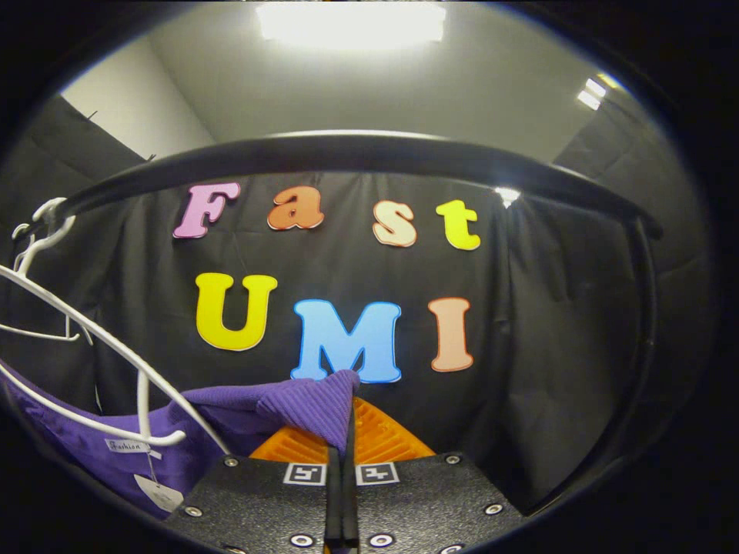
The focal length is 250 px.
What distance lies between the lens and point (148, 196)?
82.6 cm

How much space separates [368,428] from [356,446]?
0.049ft

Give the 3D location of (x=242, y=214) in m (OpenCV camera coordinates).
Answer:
(-0.526, -0.305, 0.909)

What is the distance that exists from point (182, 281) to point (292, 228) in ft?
1.684

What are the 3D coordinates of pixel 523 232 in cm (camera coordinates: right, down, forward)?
(64.9, -20.9, 87.6)

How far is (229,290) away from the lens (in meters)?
0.794

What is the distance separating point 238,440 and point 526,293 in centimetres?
96.2

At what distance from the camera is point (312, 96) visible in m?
1.639

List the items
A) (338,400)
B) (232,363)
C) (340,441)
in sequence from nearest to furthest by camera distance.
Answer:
(340,441) → (338,400) → (232,363)

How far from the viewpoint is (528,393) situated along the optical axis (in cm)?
59.7

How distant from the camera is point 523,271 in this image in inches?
33.36

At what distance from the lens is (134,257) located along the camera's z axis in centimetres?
75.1

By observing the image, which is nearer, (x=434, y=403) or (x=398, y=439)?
(x=398, y=439)

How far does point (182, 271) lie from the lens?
789mm

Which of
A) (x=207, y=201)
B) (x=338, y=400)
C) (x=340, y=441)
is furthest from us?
(x=207, y=201)

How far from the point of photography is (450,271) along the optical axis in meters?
0.919

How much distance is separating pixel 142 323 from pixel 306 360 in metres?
0.737

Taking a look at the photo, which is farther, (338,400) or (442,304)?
(442,304)

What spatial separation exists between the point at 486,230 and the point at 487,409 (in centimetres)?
85.2

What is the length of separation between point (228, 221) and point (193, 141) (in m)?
2.019

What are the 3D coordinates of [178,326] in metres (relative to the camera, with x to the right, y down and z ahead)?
(-0.716, 0.212, 0.713)

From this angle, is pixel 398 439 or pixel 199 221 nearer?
pixel 398 439

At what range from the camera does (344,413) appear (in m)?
0.106
